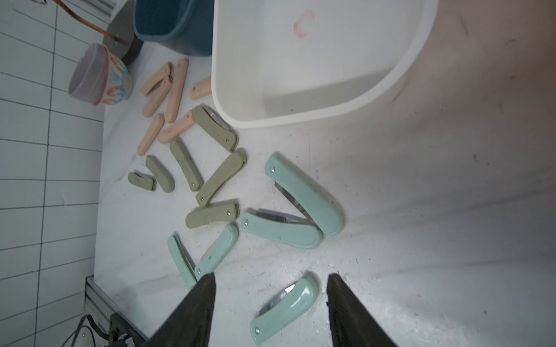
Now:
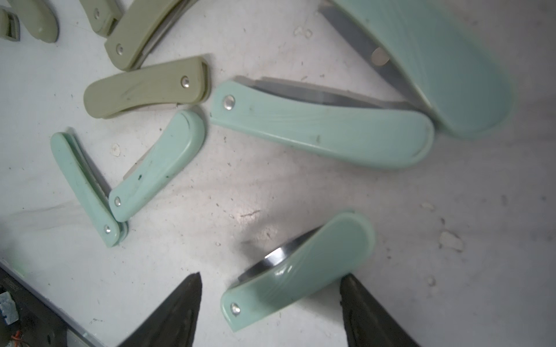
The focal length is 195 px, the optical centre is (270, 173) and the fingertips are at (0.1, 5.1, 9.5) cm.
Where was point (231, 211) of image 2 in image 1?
[252, 273]
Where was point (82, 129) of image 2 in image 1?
[181, 232]
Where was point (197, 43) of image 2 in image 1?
[232, 194]
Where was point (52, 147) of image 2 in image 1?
[168, 243]
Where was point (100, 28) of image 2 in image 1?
[193, 189]
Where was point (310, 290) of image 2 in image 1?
[293, 318]
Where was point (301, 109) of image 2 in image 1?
[273, 224]
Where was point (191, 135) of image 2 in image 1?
[232, 235]
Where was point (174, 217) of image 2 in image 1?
[226, 279]
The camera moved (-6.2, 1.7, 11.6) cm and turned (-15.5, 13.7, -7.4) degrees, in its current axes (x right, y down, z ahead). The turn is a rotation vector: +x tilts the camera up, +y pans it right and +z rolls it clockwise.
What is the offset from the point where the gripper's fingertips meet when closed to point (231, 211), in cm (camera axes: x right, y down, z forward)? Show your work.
Match in image 1: (252, 273)
Lens distortion: small
With the camera's turn undone = (252, 273) rotated by (15.5, -13.7, 7.4) degrees = (198, 211)
Disparity in x = 198 - 231 = -33 px
Pixels from centre = 198 - 270 = -72 px
Depth = (focal length · move right - pixels from centre · move ahead) / disparity = (195 · (-6.2) - (-72) · 11.6) / (-33) = (-1209 - (-835.2)) / (-33) = -373.8 / (-33) = 11.3 cm
Right of the camera = (x - centre x) · depth / focal length = (231 - 270) · 11.3 / 195 = -2.3 cm
Down from the camera = (y - centre y) · depth / focal length = (211 - 173) · 11.3 / 195 = 2.2 cm
From the fingertips = (right, down, depth) - fingertips = (-2.3, 2.2, 11.3) - (0.1, 5.1, 9.5) = (-2.4, -2.9, 1.8) cm
Would the fingertips close on that exact spot? no
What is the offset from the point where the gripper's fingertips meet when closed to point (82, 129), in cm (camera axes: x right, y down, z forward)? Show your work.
Match in image 1: (181, 232)
Lens distortion: small, but non-square pixels can throw off triangulation
Estimated depth ≈ 15.5 cm
Right of the camera ≈ -15.1 cm
Down from the camera ≈ -3.3 cm
From the fingertips = (right, down, depth) - fingertips = (-15.1, -3.3, 15.5) - (0.1, 5.1, 9.5) = (-15.2, -8.4, 6.0) cm
Would the fingertips close on that exact spot? no
